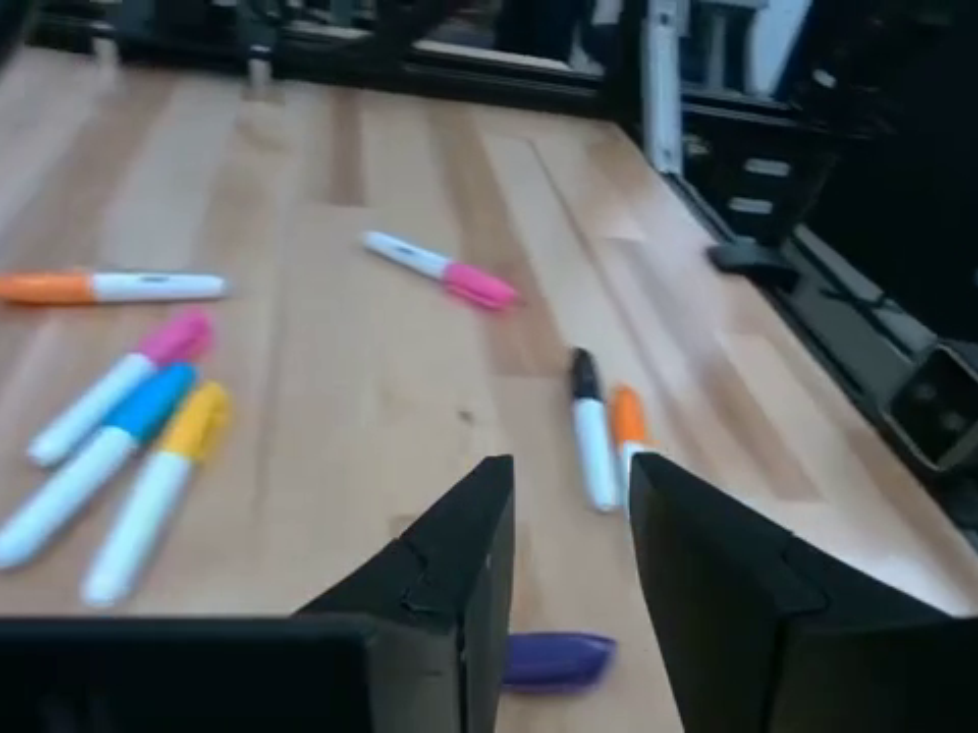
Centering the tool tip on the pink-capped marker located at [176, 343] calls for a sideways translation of 0.143 m left.
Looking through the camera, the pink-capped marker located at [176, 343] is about 0.255 m away.
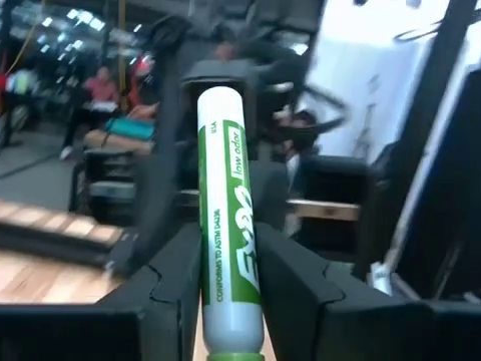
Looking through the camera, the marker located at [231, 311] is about 0.084 m away.
